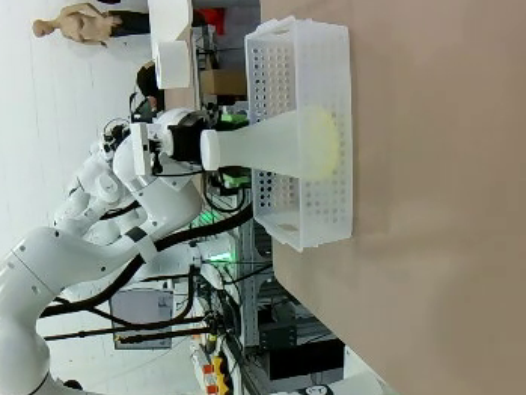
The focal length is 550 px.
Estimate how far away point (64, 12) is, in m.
3.753
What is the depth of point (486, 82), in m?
0.385
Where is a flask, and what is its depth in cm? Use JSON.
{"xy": [294, 140], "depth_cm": 64.8}
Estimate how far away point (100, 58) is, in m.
3.997
